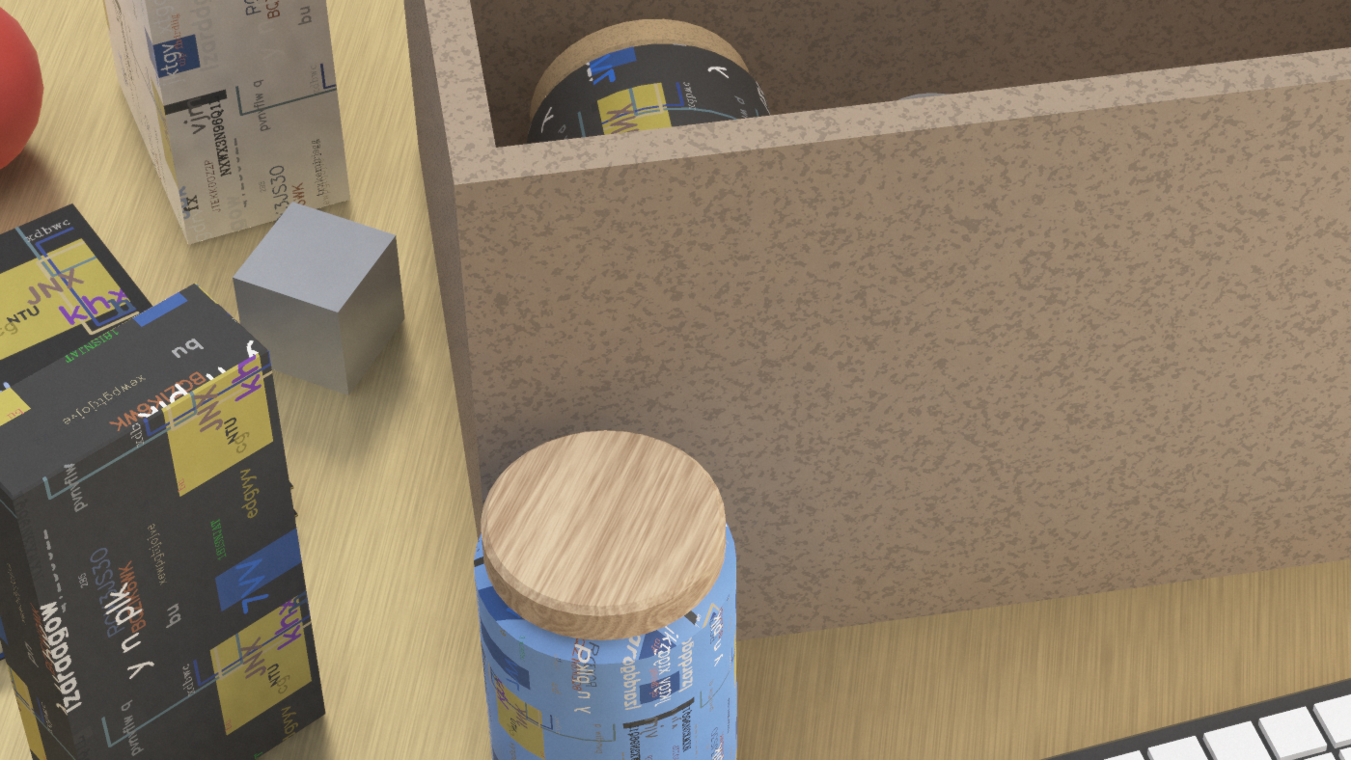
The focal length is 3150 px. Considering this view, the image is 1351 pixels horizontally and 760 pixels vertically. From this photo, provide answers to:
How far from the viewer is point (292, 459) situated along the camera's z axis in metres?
1.105

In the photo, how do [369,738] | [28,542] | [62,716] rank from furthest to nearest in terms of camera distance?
[369,738] → [62,716] → [28,542]

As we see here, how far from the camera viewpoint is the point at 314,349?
111.6 cm

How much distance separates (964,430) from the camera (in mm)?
988

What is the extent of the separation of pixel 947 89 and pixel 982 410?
26.6 centimetres

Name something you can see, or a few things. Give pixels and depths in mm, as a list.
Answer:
- block [321,296]: 1101 mm

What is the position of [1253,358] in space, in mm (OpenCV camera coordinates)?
(180, -7, 985)

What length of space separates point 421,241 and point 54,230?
0.135 meters

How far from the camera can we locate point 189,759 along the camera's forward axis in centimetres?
99.1

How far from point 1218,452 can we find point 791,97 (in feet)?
0.880

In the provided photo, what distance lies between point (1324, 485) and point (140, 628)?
0.387m

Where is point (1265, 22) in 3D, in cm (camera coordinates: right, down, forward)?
(22.8, -13.8, 122.0)

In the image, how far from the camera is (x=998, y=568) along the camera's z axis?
3.414 feet

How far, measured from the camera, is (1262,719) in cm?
100.0

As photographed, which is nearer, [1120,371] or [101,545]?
[101,545]

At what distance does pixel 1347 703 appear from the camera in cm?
100.4

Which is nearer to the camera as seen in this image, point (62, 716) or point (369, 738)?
point (62, 716)

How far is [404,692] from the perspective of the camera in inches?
40.70
